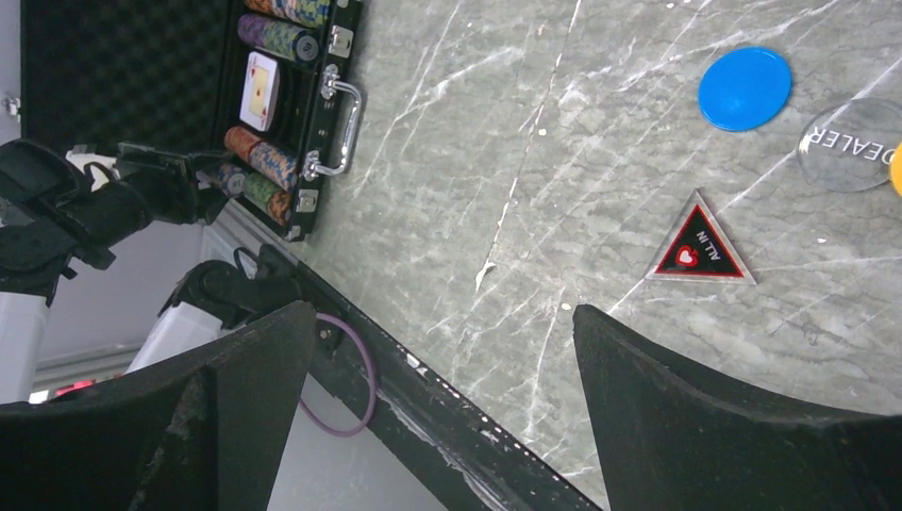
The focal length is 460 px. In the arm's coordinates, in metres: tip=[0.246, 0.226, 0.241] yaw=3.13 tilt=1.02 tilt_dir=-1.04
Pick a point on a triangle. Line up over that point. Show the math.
Triangle: at (697, 256)
Where the gripper would land: (661, 266)
Error right in the picture ≈ 0.023 m
Error up in the picture ≈ 0.007 m
Picture right, in the arm's axes = (cos(yaw), sin(yaw)) = (cos(3.13), sin(3.13)) = (-1.000, 0.012)
Picture up, in the arm's axes = (-sin(yaw), cos(yaw)) = (-0.012, -1.000)
Move = error right · picture right + error up · picture up = 0.023 · (-1.000, 0.012) + 0.007 · (-0.012, -1.000) = (-0.023, -0.007) m
New position = tip + move = (0.246, 0.226) + (-0.023, -0.007) = (0.223, 0.219) m
Length of the move = √((-0.023)² + (-0.007)²) = 0.024 m
Lined up to begin with (within 0.02 m)? 0.024 ≥ 0.02, so no
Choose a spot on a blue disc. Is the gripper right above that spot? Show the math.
Blue disc: at (747, 80)
Where the gripper would land: (661, 266)
Error right in the picture ≈ 0.051 m
Error up in the picture ≈ 0.118 m
Picture right, in the arm's axes = (cos(yaw), sin(yaw)) = (cos(3.13), sin(3.13)) = (-1.000, 0.012)
Picture up, in the arm's axes = (-sin(yaw), cos(yaw)) = (-0.012, -1.000)
Move = error right · picture right + error up · picture up = 0.051 · (-1.000, 0.012) + 0.118 · (-0.012, -1.000) = (-0.052, -0.117) m
New position = tip + move = (0.246, 0.226) + (-0.052, -0.117) = (0.194, 0.109) m
Length of the move = √((-0.052)² + (-0.117)²) = 0.128 m
Lined up (within 0.02 m)? 0.128 ≥ 0.02, so no
